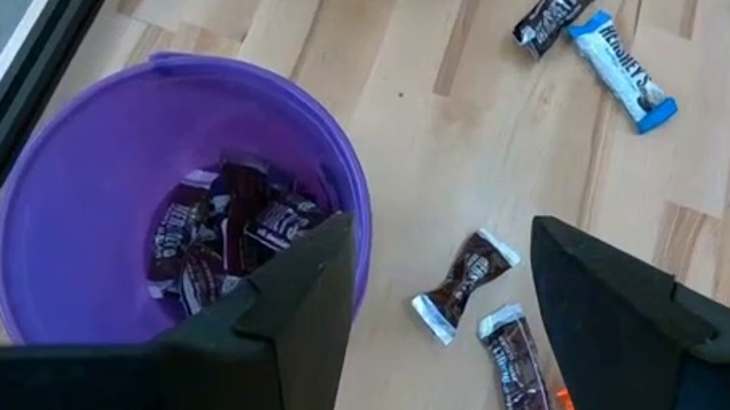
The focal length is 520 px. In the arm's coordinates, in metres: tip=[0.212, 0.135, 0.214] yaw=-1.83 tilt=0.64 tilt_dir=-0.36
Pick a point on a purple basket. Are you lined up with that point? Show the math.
Purple basket: at (192, 106)
Going straight down, the gripper lands at: (389, 281)
Error right in the image ≈ -0.103 m
Error up in the image ≈ 0.079 m
Image right, in the arm's axes = (cos(yaw), sin(yaw)) = (cos(-1.83), sin(-1.83)) = (-0.256, -0.967)
Image up, in the arm's axes = (-sin(yaw), cos(yaw)) = (0.967, -0.256)
Move = error right × image right + error up × image up = -0.103 × (-0.256, -0.967) + 0.079 × (0.967, -0.256) = (0.103, 0.079) m
New position = tip + move = (0.212, 0.135) + (0.103, 0.079) = (0.315, 0.214) m
Length of the move = √(0.103² + 0.079²) = 0.130 m
Lined up (within 0.02 m)? 0.130 ≥ 0.02, so no
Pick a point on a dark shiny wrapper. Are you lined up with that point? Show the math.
Dark shiny wrapper: at (563, 4)
Going straight down, the gripper lands at: (389, 281)
Error right in the image ≈ 0.123 m
Error up in the image ≈ 0.192 m
Image right, in the arm's axes = (cos(yaw), sin(yaw)) = (cos(-1.83), sin(-1.83)) = (-0.256, -0.967)
Image up, in the arm's axes = (-sin(yaw), cos(yaw)) = (0.967, -0.256)
Move = error right × image right + error up × image up = 0.123 × (-0.256, -0.967) + 0.192 × (0.967, -0.256) = (0.154, -0.168) m
New position = tip + move = (0.212, 0.135) + (0.154, -0.168) = (0.366, -0.033) m
Length of the move = √(0.154² + (-0.168)²) = 0.228 m
Lined up (within 0.02 m)? 0.228 ≥ 0.02, so no
